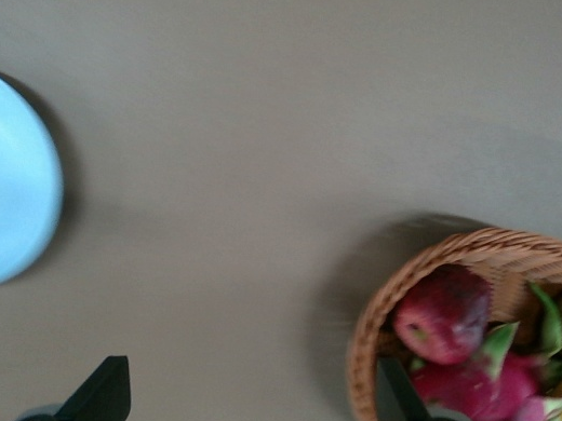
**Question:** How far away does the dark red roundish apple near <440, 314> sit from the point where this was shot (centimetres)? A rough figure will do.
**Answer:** The depth is 33 centimetres.

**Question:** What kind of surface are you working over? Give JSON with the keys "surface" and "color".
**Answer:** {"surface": "plain, smooth tabletop", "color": "greyish brown"}

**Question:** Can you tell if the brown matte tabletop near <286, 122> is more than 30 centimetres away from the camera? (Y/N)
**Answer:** Y

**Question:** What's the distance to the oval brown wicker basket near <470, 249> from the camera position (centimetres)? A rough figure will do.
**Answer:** Roughly 34 centimetres.

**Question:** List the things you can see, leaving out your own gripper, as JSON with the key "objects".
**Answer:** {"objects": ["light blue round object", "wicker basket", "dark red roundish fruit", "pink fruit with green tips"]}

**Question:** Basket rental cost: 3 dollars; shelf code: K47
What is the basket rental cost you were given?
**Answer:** The basket rental cost is 3 dollars.

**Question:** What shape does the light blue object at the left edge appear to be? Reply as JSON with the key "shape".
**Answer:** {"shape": "round"}

